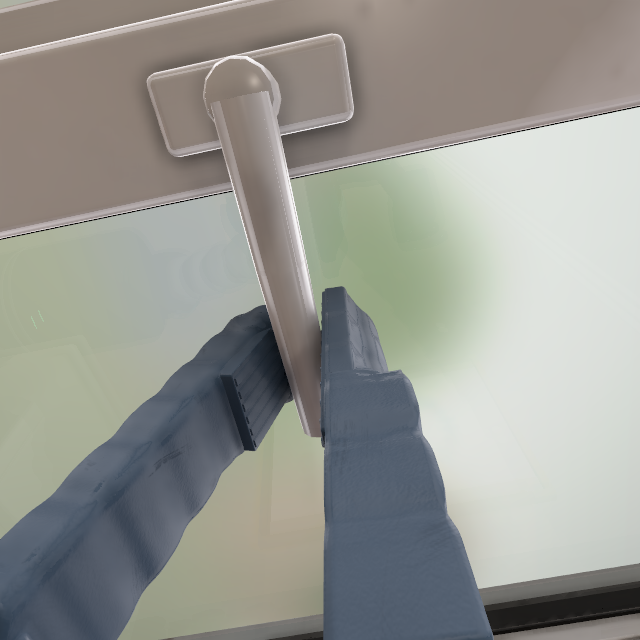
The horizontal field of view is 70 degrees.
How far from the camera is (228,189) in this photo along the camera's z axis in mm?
183

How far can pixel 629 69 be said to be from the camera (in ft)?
0.55

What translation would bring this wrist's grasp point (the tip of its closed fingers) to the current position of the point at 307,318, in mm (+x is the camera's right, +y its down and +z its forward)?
(-7, -4, -40)

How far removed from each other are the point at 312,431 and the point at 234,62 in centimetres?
12.6

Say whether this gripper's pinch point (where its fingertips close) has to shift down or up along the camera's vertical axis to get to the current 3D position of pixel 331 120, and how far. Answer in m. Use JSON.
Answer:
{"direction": "up", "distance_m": 0.075}

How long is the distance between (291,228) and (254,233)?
1.1 cm

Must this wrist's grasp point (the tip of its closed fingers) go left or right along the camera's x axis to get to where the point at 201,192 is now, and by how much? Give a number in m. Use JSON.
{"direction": "left", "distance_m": 0.050}

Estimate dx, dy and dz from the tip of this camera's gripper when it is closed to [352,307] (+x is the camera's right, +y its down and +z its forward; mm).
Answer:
(9, -8, -21)

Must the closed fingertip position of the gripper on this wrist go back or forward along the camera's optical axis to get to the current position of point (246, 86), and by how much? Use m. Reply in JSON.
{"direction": "back", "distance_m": 0.068}

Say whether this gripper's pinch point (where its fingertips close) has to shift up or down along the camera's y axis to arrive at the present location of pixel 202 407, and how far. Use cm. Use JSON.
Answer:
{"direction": "down", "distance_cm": 2.2}

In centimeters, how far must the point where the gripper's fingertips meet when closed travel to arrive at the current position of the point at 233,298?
16.5

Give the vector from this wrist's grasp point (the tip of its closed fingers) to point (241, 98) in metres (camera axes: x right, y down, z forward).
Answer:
(-0.024, -0.063, -0.072)

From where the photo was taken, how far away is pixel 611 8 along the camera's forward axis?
0.16 metres

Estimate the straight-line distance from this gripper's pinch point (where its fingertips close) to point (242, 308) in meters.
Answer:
0.16

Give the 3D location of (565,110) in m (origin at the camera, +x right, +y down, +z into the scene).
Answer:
(0.093, -0.079, 0.174)

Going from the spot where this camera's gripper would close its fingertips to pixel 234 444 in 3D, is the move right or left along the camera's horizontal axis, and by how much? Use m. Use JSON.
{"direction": "left", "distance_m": 0.031}

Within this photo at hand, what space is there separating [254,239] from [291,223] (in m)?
0.01

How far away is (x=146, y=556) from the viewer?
111mm

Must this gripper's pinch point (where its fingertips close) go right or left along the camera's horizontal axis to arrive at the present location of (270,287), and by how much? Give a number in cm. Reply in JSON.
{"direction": "left", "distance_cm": 1.9}

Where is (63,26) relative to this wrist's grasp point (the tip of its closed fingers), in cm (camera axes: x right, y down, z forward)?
(-12.8, -14.6, 2.8)
